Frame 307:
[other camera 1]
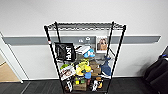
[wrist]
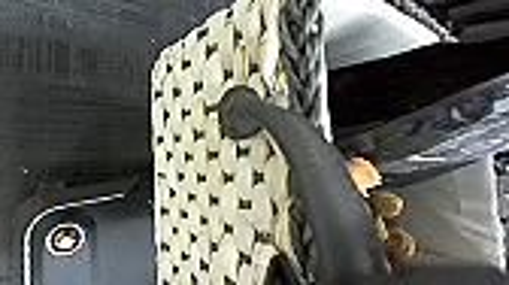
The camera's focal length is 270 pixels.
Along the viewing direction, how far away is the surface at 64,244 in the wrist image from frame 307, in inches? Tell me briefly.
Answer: 18 inches or so.
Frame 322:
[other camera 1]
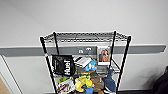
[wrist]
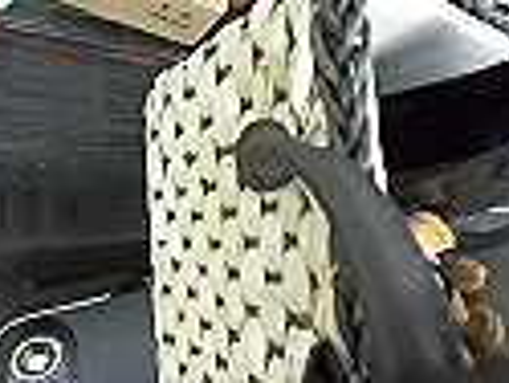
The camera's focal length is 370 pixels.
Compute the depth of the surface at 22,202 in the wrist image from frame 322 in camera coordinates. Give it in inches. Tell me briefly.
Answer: Roughly 28 inches.
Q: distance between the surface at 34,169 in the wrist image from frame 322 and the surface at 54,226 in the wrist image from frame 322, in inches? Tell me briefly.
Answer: Roughly 4 inches.
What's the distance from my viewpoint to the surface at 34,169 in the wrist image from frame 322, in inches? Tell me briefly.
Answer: Approximately 29 inches.
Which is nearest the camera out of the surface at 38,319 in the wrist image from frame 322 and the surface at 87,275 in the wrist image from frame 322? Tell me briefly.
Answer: The surface at 38,319 in the wrist image from frame 322 sits closer.
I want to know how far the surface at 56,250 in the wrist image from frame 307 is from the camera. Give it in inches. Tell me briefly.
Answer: The surface at 56,250 in the wrist image from frame 307 sits about 17 inches away.
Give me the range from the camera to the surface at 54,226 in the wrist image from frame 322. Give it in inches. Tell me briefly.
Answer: Depth: 29 inches.
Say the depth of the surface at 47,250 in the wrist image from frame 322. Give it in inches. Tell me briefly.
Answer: Close to 29 inches.
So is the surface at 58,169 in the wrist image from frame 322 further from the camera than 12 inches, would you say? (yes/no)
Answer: yes
